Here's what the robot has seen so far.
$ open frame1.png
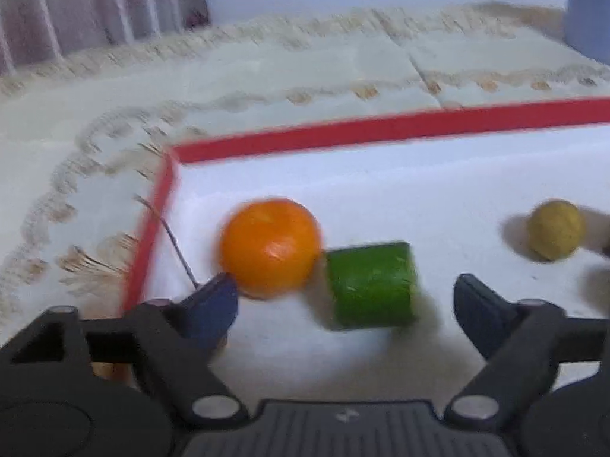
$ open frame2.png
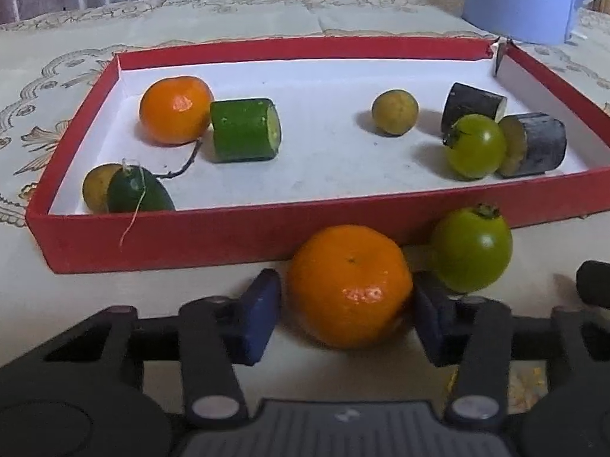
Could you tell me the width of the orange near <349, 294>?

I'd put it at 3.9 centimeters.

